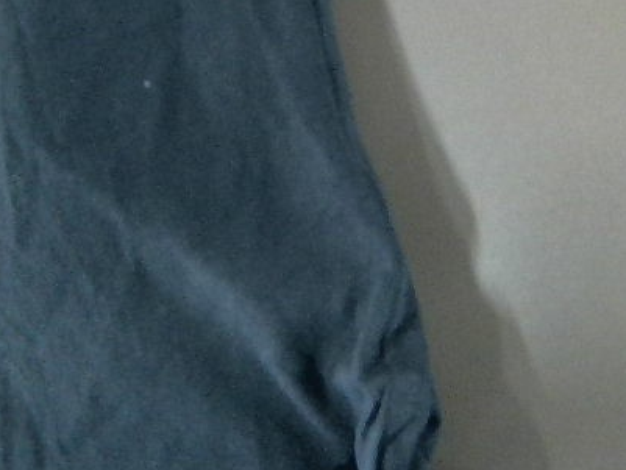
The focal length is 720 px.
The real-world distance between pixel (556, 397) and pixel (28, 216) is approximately 13.3 cm.
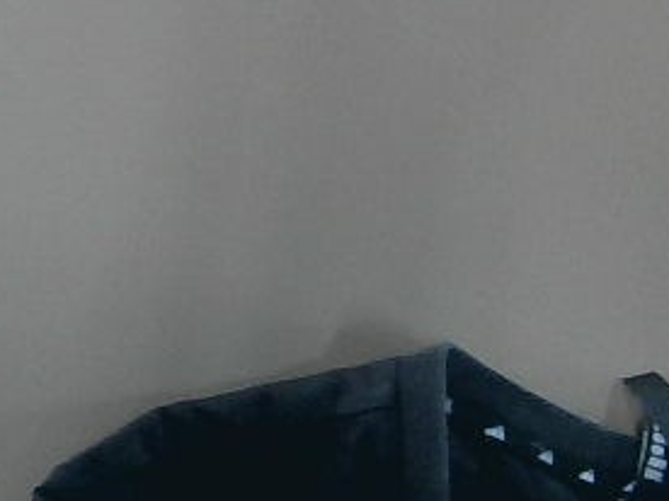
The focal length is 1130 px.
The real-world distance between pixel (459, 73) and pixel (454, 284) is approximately 7.3 cm.
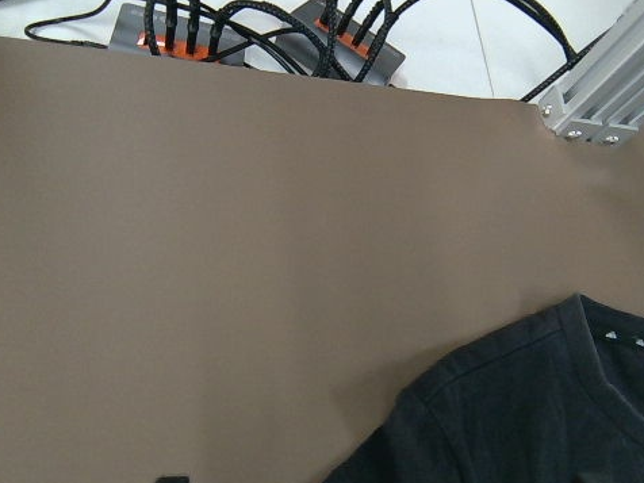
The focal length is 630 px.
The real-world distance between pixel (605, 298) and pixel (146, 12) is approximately 33.9 cm.
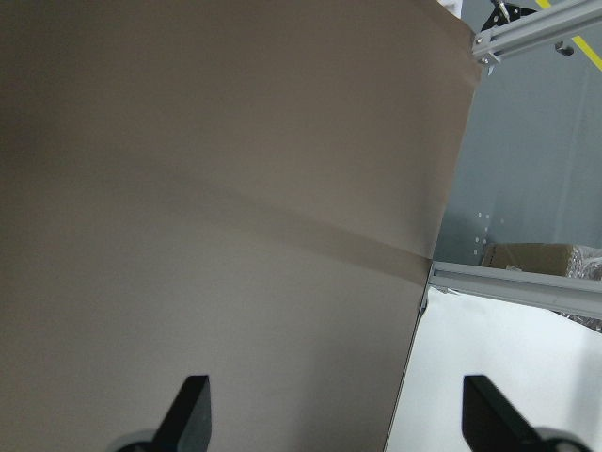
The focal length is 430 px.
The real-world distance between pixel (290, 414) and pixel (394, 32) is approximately 38.3 cm.
